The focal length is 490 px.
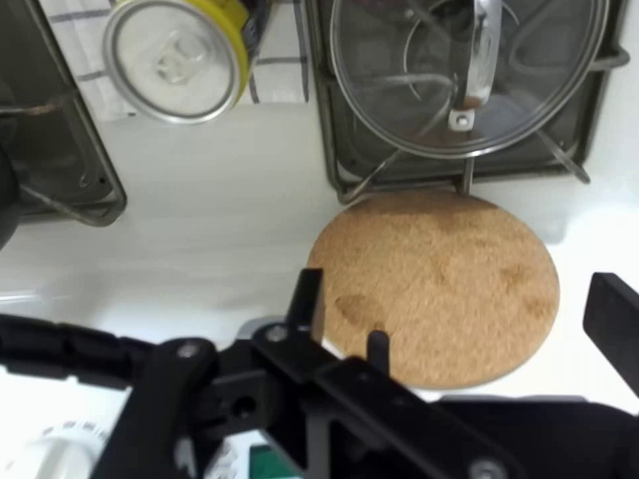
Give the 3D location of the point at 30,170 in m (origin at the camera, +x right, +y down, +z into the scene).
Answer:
(-0.227, -0.054, 0.410)

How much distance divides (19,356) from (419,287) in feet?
0.783

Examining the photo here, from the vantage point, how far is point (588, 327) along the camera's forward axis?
154 mm

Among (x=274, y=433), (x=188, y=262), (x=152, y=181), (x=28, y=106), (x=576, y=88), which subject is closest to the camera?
(x=274, y=433)

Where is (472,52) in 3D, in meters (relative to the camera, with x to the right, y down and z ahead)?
(0.100, -0.121, 0.310)

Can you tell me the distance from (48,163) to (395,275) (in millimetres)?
286

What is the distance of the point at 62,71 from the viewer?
36.0 centimetres

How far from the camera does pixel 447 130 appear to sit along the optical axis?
34.7 centimetres

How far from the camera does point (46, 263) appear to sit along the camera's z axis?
1.541ft

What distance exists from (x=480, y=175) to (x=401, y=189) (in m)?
0.069

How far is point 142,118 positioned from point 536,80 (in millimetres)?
290

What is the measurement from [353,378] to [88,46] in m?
0.336

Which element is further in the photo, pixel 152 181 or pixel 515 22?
pixel 152 181

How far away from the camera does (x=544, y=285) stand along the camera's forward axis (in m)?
0.334

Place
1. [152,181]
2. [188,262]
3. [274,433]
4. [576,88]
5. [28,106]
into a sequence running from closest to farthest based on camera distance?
[274,433]
[576,88]
[28,106]
[152,181]
[188,262]

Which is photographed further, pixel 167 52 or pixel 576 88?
pixel 576 88

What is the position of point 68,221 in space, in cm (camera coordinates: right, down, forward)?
(-21.4, -1.5, 44.1)

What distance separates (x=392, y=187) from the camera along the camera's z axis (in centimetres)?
41.6

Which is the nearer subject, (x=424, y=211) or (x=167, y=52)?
(x=167, y=52)

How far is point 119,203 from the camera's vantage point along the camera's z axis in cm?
42.5

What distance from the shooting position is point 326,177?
1.354 ft

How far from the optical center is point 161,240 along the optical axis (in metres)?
0.452

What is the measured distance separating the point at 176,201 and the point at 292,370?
349 millimetres
